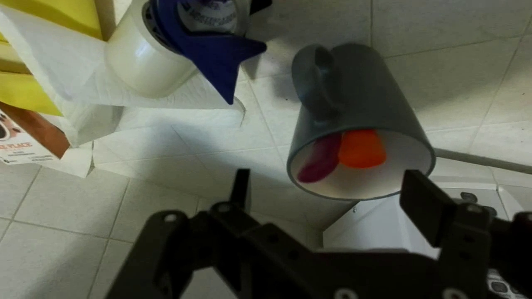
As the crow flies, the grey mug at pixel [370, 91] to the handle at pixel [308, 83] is 4.6 centimetres.
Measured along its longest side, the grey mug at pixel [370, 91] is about 11.9 centimetres.
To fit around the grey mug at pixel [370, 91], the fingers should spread 7.6 centimetres.
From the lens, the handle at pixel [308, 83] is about 16.9 centimetres away.
